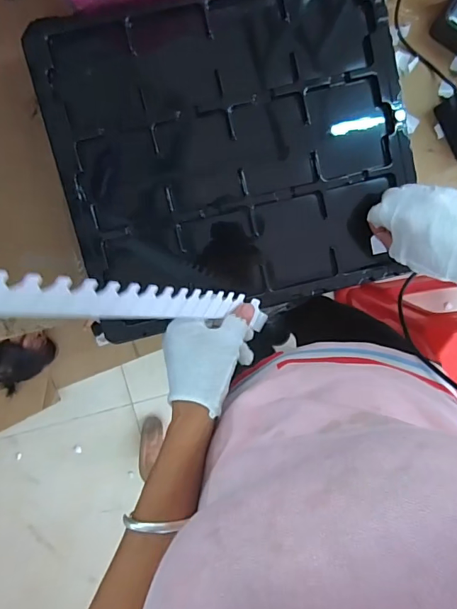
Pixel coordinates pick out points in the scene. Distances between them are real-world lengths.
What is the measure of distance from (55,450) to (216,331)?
1.113m

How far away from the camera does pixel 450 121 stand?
1.644ft

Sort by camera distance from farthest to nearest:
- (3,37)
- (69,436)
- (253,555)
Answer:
(69,436)
(3,37)
(253,555)

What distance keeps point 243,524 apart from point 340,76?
1.405ft

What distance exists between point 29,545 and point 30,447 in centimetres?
32.1

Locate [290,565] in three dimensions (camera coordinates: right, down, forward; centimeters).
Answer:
(2.8, 11.5, 19.9)

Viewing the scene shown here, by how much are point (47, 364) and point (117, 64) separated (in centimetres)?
99.1

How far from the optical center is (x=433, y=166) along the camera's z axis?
1.739 ft

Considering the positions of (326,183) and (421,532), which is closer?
(421,532)

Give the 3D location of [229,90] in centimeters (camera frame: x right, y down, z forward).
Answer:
(0.1, -22.6, 44.7)

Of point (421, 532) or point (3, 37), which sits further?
point (3, 37)

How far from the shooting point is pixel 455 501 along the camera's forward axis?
191 millimetres

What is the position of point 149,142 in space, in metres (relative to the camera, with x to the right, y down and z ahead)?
(-0.083, -0.172, 0.457)

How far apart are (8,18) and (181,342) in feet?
1.413

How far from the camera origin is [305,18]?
0.434m

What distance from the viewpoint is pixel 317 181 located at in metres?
0.464

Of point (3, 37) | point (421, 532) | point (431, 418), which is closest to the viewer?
point (421, 532)

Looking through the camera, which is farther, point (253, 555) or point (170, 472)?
point (170, 472)

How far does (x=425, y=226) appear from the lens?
1.272ft

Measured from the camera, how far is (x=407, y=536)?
18.9 centimetres

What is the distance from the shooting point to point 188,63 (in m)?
0.443

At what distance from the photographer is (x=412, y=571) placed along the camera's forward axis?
0.589 ft

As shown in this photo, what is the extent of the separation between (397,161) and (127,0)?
1.066 ft
